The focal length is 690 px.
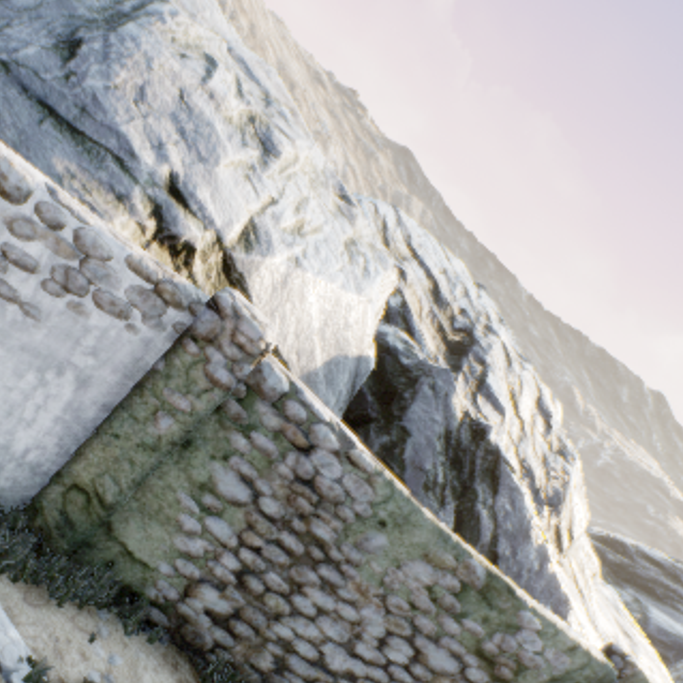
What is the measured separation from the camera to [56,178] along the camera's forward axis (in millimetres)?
6143

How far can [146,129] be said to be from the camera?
736 centimetres

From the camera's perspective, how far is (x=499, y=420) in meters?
15.2

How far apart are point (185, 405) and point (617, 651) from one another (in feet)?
19.6

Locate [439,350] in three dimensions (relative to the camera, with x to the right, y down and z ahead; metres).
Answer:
(1.99, 0.29, 15.43)

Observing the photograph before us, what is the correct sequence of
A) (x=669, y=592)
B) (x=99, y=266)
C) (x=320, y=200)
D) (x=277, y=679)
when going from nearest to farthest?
(x=99, y=266)
(x=277, y=679)
(x=320, y=200)
(x=669, y=592)

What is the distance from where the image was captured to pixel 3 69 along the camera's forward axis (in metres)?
6.61

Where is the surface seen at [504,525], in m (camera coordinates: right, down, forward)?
(2.29, 2.72, 10.23)

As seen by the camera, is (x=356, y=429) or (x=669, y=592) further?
(x=669, y=592)

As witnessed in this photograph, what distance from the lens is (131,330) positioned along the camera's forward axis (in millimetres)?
5988

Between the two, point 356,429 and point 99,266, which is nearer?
point 99,266

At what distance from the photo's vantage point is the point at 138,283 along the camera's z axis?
230 inches

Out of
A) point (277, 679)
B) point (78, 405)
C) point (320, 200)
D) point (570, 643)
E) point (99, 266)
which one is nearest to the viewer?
point (99, 266)

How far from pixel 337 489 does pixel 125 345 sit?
2.51m

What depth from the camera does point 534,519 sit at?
34.6 feet

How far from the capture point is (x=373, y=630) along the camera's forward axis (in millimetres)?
7315

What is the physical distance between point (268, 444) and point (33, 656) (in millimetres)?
2847

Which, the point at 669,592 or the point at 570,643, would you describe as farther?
the point at 669,592

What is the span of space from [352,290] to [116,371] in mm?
4295

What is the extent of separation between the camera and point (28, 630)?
5.39 metres

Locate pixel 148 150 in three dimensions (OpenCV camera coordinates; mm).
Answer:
(-2022, -1930, 7160)

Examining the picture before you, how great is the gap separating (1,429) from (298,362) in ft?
13.6

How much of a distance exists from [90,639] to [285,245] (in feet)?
16.5
